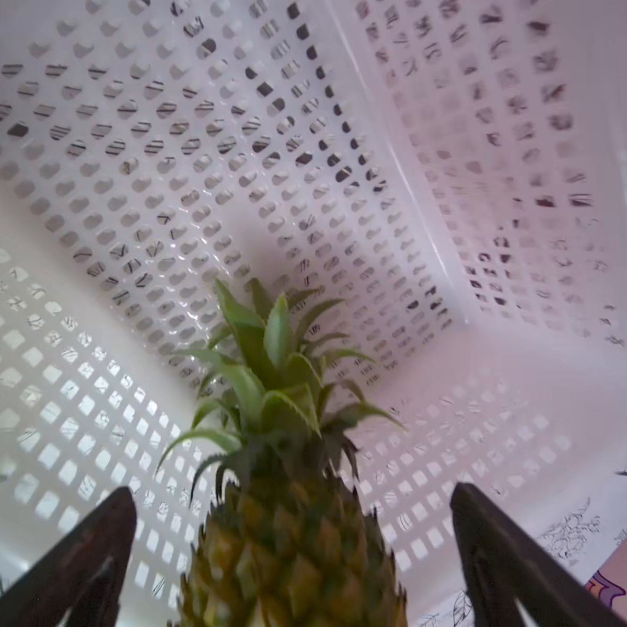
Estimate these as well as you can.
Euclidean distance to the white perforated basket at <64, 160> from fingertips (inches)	7
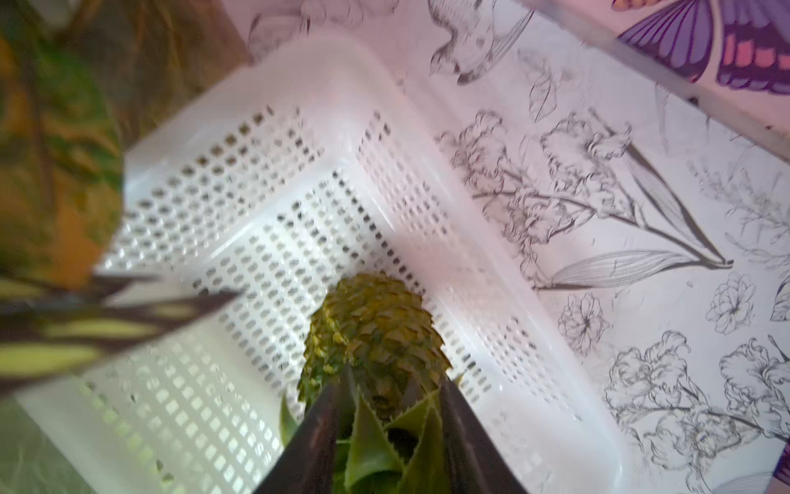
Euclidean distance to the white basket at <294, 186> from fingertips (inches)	8
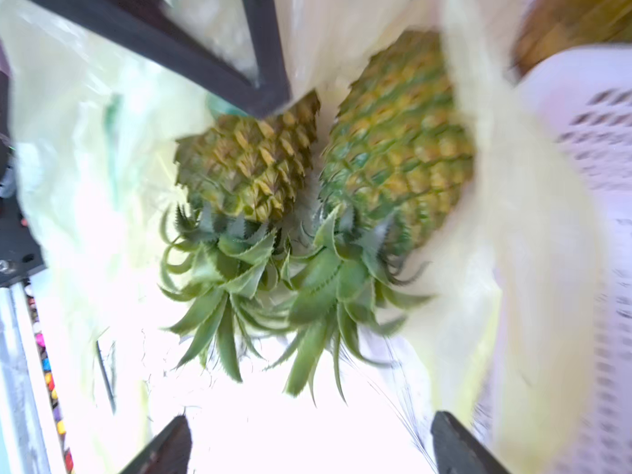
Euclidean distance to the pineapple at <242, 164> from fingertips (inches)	6
